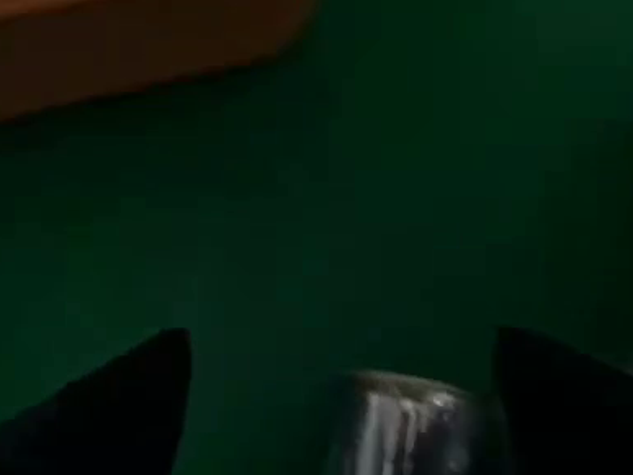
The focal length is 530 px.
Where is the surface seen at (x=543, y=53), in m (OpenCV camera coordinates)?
(0.101, -0.082, 0.248)

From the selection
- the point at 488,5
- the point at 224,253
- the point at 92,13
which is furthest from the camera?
the point at 488,5

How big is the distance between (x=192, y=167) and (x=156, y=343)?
138 mm

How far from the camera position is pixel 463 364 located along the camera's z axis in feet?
0.662

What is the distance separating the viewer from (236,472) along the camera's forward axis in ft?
0.602

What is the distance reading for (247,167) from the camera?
22.3 cm

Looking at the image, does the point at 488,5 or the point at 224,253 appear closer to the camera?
the point at 224,253

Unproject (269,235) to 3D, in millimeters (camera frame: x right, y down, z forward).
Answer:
(-19, -1, 215)

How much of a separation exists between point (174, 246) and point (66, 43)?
82 millimetres

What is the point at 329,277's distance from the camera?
0.692 ft

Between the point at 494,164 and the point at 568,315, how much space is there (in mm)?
67

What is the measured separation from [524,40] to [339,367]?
0.170 metres

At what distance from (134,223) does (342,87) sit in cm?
10.7

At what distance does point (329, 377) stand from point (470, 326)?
0.058m

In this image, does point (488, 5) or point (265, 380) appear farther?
point (488, 5)

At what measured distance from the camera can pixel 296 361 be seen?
0.653ft

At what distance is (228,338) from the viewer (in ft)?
0.653

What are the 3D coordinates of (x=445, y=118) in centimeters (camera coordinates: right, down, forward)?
(5.5, -5.1, 23.6)

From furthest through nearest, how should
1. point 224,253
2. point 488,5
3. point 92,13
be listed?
point 488,5
point 224,253
point 92,13

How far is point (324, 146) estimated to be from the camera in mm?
229

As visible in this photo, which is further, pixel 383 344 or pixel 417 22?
pixel 417 22

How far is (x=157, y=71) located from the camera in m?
0.212

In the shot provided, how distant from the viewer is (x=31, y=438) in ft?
0.197
